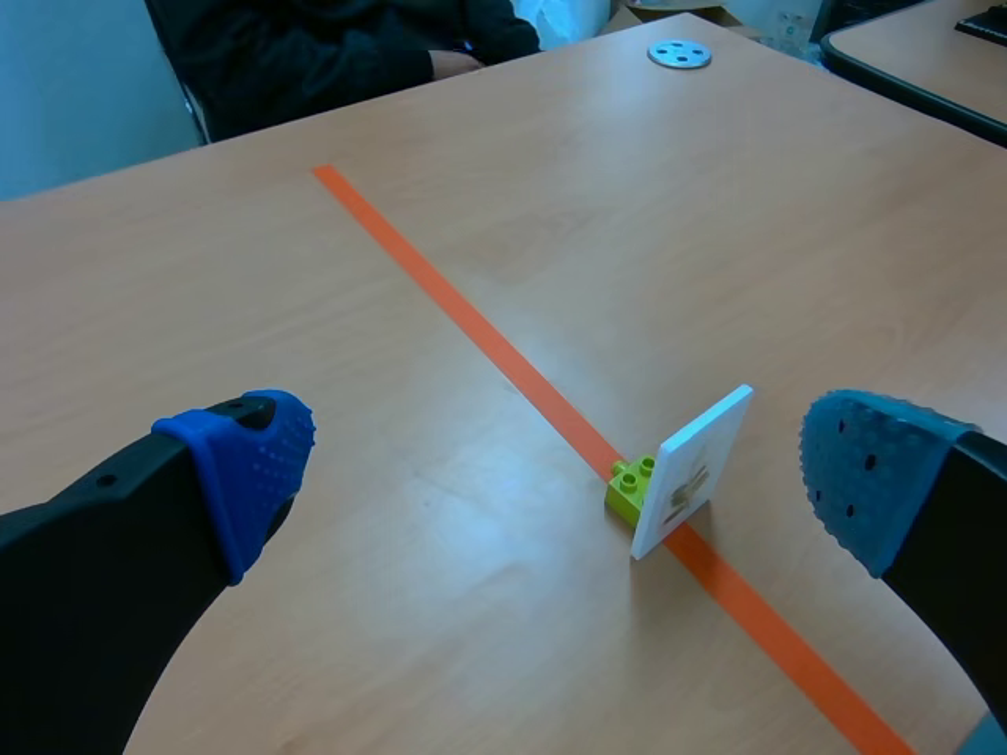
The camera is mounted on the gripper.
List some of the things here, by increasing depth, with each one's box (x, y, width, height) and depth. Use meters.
1. white square card: [631, 385, 123, 175], 0.281 m
2. orange tape strip: [313, 165, 600, 590], 0.285 m
3. green toy block: [604, 456, 51, 72], 0.326 m

